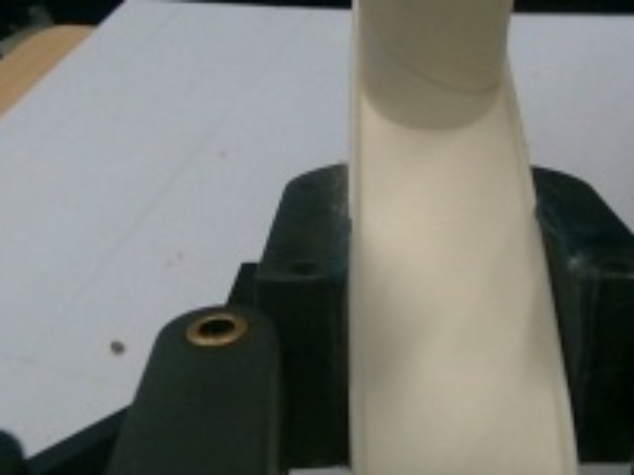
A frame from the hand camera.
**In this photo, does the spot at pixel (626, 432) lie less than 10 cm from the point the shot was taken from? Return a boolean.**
True

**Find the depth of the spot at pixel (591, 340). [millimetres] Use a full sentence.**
Along the camera's viewing axis, the spot at pixel (591, 340) is 80 mm out.

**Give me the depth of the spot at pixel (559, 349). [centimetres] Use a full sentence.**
The estimated depth of the spot at pixel (559, 349) from the camera is 8.4 cm.

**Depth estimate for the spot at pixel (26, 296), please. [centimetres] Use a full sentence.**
In camera coordinates, the spot at pixel (26, 296) has a depth of 32.3 cm.

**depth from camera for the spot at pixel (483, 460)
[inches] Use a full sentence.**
The range from the camera to the spot at pixel (483, 460) is 3.0 in.

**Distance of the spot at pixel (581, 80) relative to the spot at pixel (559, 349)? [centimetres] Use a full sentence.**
As the crow flies, the spot at pixel (559, 349) to the spot at pixel (581, 80) is 29.3 cm.

